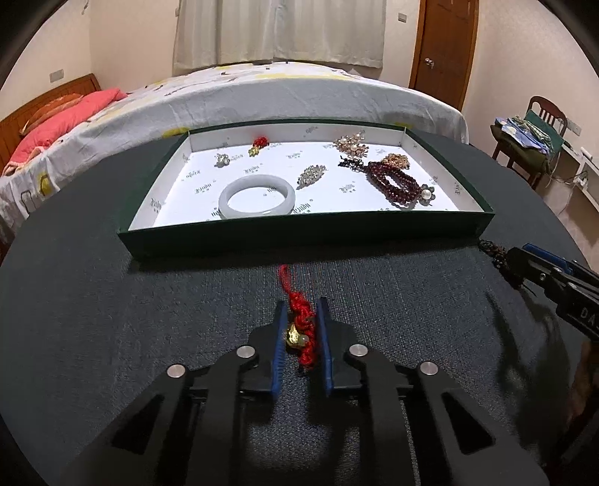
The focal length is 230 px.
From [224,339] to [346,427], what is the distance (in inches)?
3.33

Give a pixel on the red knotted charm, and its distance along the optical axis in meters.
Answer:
(301, 329), 0.117 meters

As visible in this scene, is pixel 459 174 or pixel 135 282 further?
pixel 459 174

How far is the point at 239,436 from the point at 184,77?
155.1 centimetres

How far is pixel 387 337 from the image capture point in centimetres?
12.4

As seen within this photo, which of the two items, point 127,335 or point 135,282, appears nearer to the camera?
point 127,335

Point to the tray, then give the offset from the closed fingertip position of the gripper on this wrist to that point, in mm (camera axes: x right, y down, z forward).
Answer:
(299,239), offset (-1, -41, 24)

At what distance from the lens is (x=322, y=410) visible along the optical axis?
9.6cm

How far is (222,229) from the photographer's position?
0.137 meters

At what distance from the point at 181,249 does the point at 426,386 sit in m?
0.160

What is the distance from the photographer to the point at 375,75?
4.919 ft

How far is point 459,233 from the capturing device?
175mm

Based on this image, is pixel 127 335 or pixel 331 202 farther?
pixel 331 202

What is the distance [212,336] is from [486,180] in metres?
0.452

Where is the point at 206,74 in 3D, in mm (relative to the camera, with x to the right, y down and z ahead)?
(-485, -883, 830)

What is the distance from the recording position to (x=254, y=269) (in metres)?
0.155

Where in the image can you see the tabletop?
[112,337]

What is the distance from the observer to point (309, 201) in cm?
20.6

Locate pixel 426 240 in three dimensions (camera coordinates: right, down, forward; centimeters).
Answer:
(10.7, -0.7, 17.7)

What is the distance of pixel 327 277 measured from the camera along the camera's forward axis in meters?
0.153
